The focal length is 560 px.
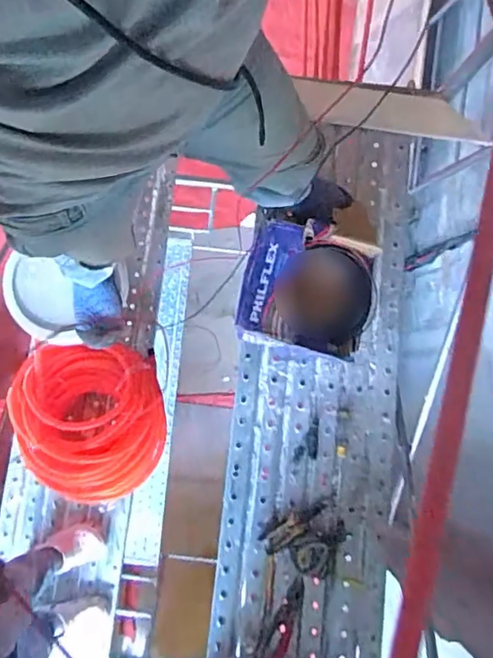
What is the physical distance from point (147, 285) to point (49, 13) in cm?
157.4

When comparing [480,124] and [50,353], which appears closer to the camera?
[480,124]

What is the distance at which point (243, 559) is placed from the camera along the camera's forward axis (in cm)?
137.1

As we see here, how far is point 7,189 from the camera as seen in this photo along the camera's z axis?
439 millimetres

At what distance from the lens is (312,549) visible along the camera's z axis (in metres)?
1.370

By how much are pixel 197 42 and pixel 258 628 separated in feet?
4.515

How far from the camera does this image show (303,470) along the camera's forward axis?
4.546 feet

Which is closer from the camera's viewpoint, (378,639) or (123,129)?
(123,129)

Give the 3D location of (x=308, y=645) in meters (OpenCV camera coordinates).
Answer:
(0.141, 0.739, 1.418)

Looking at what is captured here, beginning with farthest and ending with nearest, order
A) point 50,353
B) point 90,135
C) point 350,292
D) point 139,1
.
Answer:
point 50,353 → point 350,292 → point 90,135 → point 139,1

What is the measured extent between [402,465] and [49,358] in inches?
38.72

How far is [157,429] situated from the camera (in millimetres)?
1609

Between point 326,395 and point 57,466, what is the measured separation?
30.23 inches

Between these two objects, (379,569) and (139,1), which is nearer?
(139,1)

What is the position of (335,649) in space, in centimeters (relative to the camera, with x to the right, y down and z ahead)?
(20.6, 74.9, 142.4)

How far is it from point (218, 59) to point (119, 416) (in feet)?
4.508

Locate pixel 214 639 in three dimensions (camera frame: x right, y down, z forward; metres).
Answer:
(-0.077, 0.711, 1.369)

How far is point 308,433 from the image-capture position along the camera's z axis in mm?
1389

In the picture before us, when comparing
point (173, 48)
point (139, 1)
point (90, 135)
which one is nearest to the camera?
point (139, 1)

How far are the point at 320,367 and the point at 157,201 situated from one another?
2.597 ft

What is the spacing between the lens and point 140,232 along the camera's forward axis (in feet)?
5.772

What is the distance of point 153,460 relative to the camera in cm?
163.6

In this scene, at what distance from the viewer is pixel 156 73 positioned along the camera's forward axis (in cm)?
31.6
